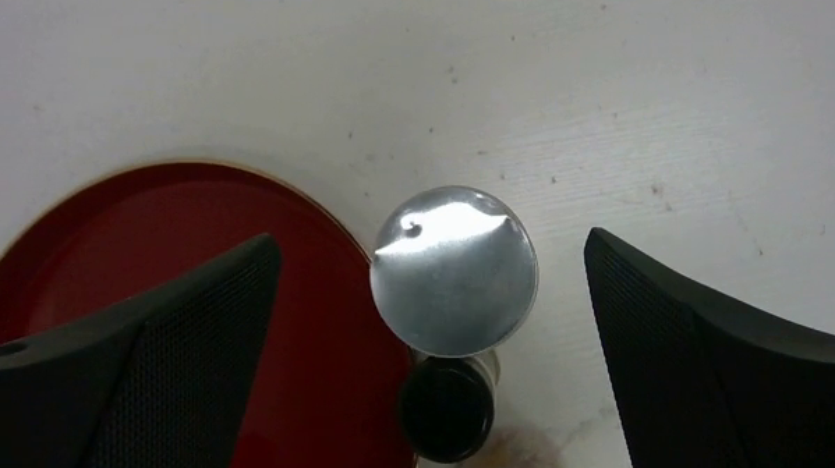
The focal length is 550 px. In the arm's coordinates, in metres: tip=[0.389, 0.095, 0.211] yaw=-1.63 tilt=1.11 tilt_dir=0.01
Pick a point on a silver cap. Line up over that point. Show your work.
Silver cap: pixel (453, 268)
Spot straight below the gripper: (450, 255)
Gap right in the image ≈ 0.000 m
Gap up in the image ≈ -0.004 m
Image right, in the arm's axes = (cos(yaw), sin(yaw)) = (cos(-1.63), sin(-1.63)) = (-0.059, -0.998)
Image up, in the arm's axes = (-sin(yaw), cos(yaw)) = (0.998, -0.059)
Move = gap right × image right + gap up × image up = 0.000 × (-0.059, -0.998) + (-0.004) × (0.998, -0.059) = (-0.004, 0.000) m
Target = tip + move = (0.389, 0.095) + (-0.004, 0.000) = (0.385, 0.095) m
Length of the move = √((-0.004)² + 0.000²) = 0.004 m
Lined up to begin with (within 0.02 m)? 0.004 < 0.02, so yes
